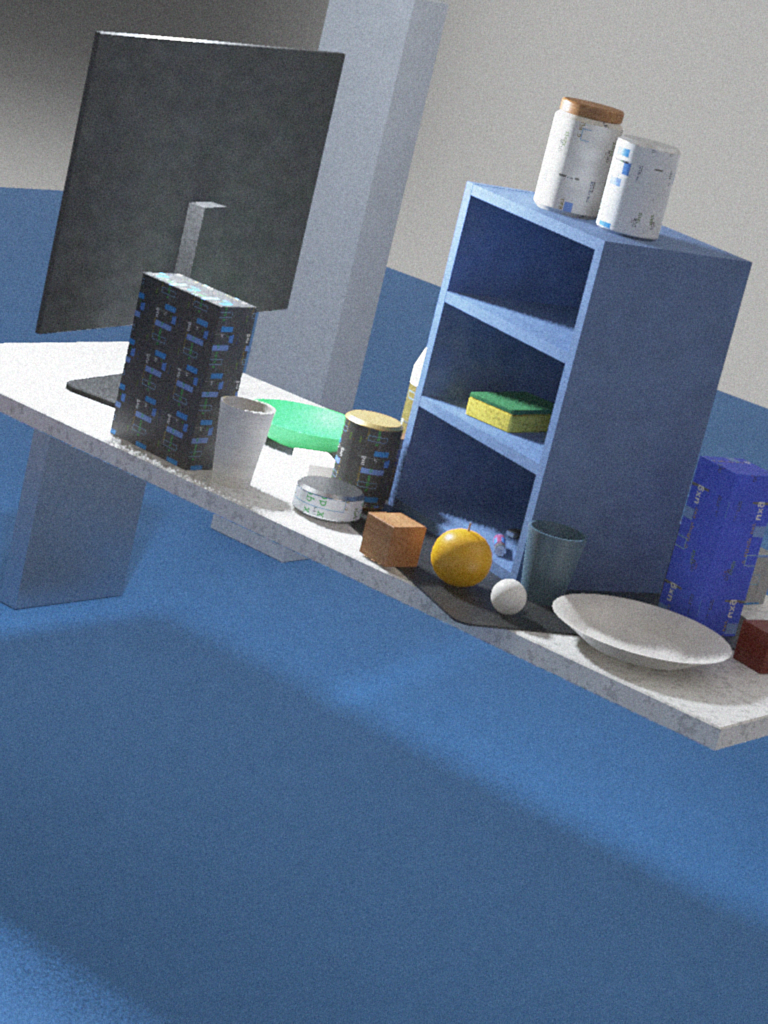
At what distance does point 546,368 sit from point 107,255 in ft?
1.899

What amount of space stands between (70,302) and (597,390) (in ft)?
2.293

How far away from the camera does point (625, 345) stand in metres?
2.775

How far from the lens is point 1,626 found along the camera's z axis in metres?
4.116

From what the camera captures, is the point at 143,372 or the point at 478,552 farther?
the point at 143,372

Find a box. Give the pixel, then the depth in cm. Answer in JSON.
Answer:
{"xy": [312, 463], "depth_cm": 306.3}

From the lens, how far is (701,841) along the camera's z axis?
3920mm

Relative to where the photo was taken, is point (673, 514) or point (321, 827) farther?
point (321, 827)

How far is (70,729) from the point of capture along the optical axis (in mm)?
3744

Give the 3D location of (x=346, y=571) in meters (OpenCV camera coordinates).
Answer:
(-0.044, 0.069, 2.799)

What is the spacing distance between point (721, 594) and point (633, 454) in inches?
7.70

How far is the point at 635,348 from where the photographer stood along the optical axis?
2.784 meters

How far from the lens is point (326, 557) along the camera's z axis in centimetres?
281.7

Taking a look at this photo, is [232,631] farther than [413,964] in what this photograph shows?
Yes

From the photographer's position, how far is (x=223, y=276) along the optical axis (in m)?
3.335

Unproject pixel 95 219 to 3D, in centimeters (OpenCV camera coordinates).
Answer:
(-36.2, -36.7, 301.4)

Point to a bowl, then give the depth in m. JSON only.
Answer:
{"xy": [305, 425], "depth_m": 3.307}

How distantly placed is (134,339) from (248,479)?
0.796 ft

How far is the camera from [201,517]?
503.4 cm
